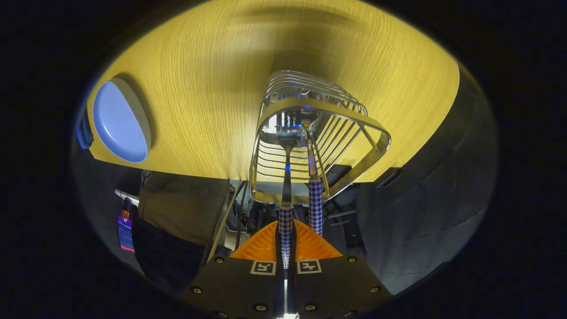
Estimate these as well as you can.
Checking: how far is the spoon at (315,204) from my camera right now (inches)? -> Roughly 4.9 inches.
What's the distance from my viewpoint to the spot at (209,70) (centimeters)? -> Approximately 11.1 centimeters.
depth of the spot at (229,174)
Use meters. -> The depth is 0.294 meters.
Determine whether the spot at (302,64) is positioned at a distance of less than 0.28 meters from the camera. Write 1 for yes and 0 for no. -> 1
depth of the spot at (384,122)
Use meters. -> Somewhere near 0.175 meters.
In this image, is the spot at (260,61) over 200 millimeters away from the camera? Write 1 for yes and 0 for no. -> 0
